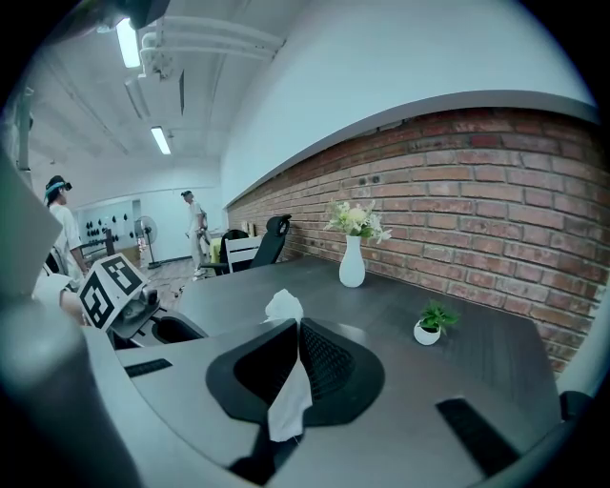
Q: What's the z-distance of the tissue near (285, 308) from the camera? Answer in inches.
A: 4.7
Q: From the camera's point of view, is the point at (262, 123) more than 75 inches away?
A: No
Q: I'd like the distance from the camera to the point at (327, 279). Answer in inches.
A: 24.8
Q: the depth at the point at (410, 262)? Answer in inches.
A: 20.3
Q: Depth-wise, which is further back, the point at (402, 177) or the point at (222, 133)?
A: point at (222, 133)
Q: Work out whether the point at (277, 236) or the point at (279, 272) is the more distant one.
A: point at (277, 236)
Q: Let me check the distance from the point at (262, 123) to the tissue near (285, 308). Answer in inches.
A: 65.4
